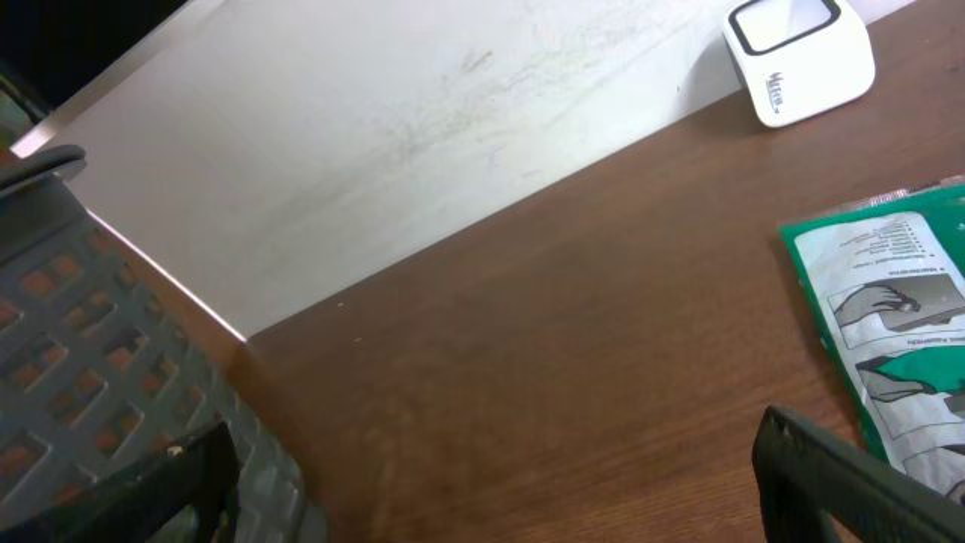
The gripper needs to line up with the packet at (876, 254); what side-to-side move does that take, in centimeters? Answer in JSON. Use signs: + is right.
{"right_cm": 21.4}
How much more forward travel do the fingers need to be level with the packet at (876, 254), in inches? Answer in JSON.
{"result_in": 6.7}
